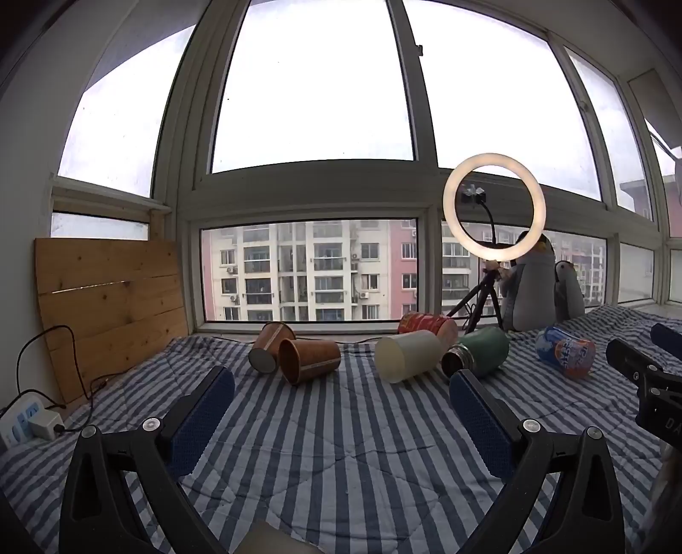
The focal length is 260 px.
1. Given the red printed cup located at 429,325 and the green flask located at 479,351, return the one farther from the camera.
the red printed cup
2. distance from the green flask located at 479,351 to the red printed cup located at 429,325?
about 11.8 cm
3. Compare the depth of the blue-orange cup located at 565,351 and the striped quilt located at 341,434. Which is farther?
the blue-orange cup
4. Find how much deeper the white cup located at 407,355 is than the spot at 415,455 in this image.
about 15.3 cm
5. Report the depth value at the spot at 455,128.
about 64.8 cm
